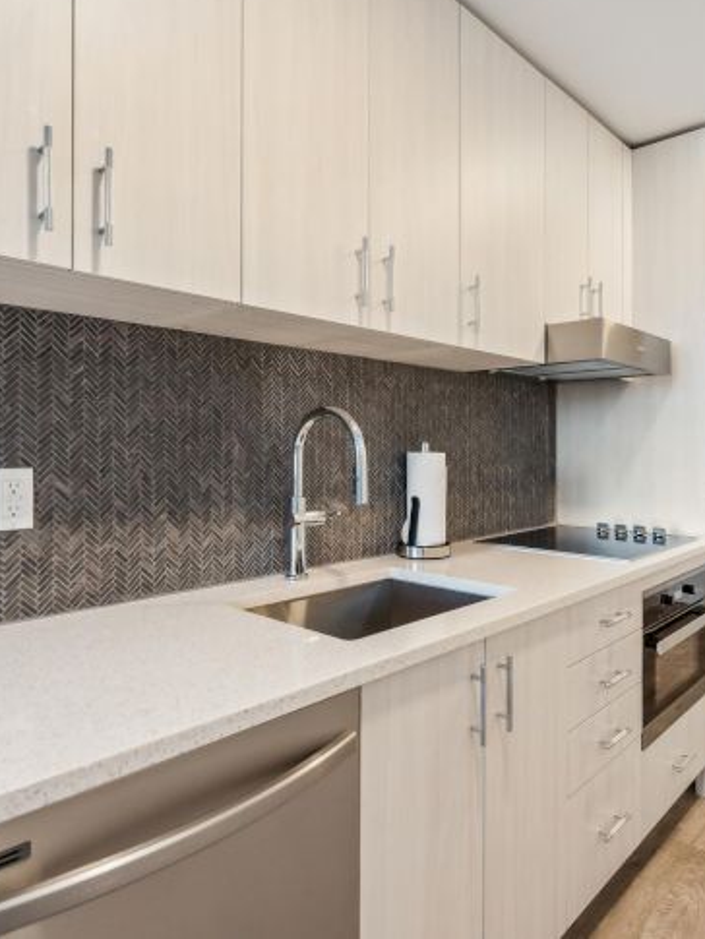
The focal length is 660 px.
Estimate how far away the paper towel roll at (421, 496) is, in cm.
193.7
